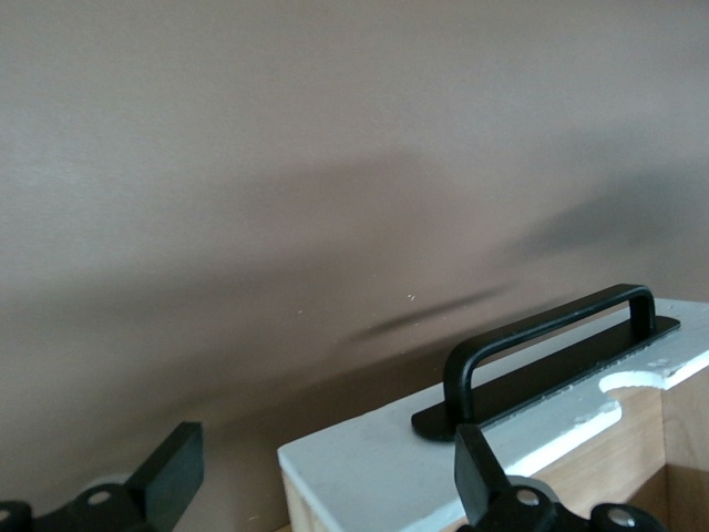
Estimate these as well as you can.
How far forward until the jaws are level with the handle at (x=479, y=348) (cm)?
About 5.2 cm.
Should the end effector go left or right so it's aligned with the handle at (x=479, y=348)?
Right.
